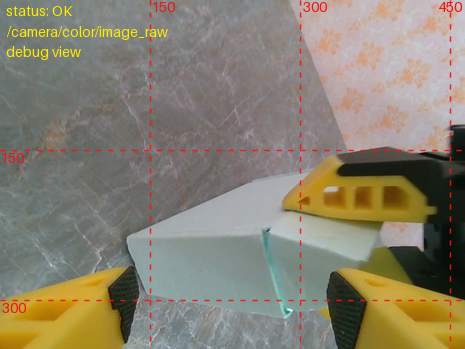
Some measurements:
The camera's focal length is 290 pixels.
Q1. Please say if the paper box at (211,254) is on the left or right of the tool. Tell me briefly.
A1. From what I can see, left.

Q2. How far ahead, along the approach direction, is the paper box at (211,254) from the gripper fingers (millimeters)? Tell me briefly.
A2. About 39 mm.

